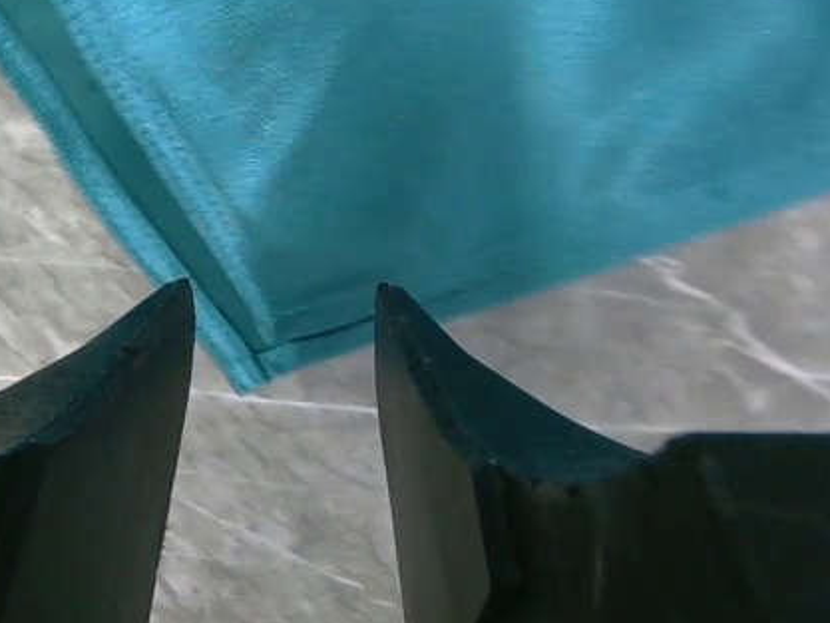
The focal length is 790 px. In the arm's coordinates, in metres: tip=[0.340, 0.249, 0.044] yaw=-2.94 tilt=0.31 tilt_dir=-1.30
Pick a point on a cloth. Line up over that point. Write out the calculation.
Cloth: at (472, 20)
Going straight down, the gripper lands at: (288, 219)
Error right in the image ~ 0.036 m
Error up in the image ~ 0.046 m
Image right, in the arm's axes = (cos(yaw), sin(yaw)) = (cos(-2.94), sin(-2.94)) = (-0.980, -0.200)
Image up, in the arm's axes = (-sin(yaw), cos(yaw)) = (0.200, -0.980)
Move = error right * image right + error up * image up = 0.036 * (-0.980, -0.200) + 0.046 * (0.200, -0.980) = (-0.026, -0.052) m
New position = tip + move = (0.340, 0.249) + (-0.026, -0.052) = (0.314, 0.197) m
Distance to move = sqrt((-0.026)**2 + (-0.052)**2) = 0.058 m
Lined up before the move (within 0.02 m)? 0.058 >= 0.02, so no
